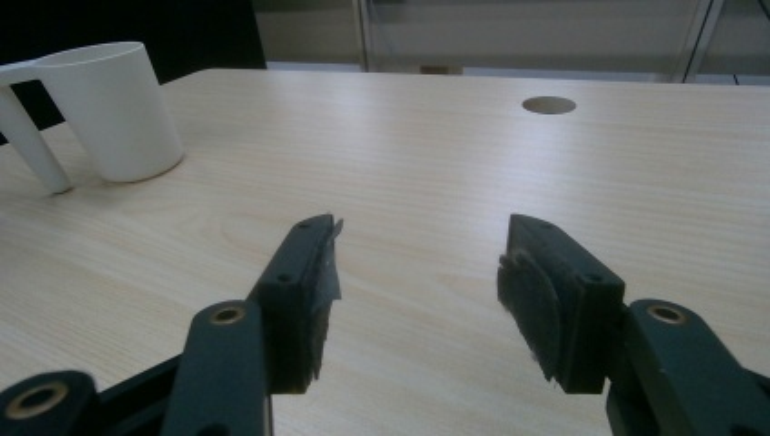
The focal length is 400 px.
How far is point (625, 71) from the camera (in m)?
1.388
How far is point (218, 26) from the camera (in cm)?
116.7
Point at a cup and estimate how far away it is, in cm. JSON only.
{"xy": [113, 109], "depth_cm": 29.4}
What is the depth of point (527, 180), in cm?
27.5
